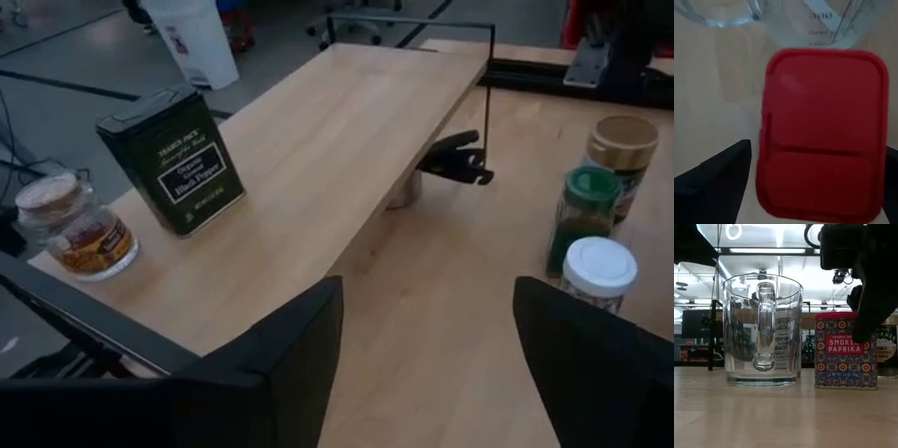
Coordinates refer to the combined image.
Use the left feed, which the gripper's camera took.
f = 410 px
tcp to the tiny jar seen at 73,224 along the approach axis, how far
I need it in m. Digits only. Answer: 0.121
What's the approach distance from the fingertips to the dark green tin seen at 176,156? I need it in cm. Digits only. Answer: 14.8
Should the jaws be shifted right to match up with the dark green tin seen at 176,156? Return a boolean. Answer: false
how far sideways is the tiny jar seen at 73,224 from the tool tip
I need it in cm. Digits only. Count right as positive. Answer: -19.6
